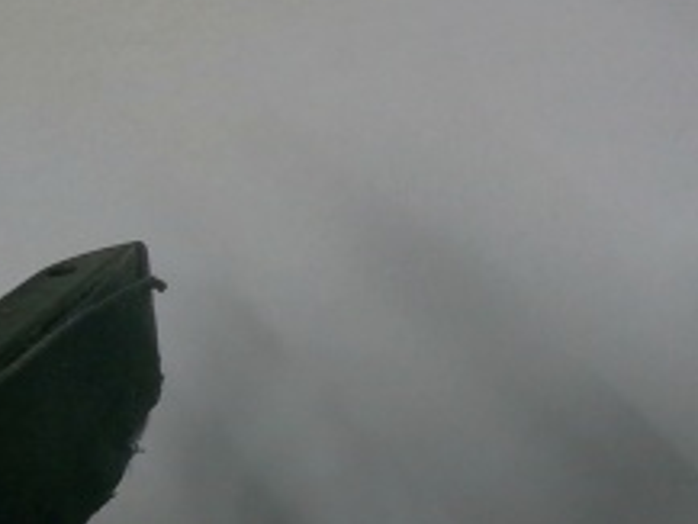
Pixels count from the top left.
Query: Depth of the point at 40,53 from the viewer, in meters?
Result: 0.170
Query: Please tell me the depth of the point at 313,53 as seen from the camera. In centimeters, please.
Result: 16.5
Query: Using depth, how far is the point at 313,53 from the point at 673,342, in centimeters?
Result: 10.2
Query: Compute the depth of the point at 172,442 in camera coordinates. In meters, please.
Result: 0.120
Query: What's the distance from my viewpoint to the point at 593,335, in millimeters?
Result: 123
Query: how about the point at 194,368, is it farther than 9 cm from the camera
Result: yes
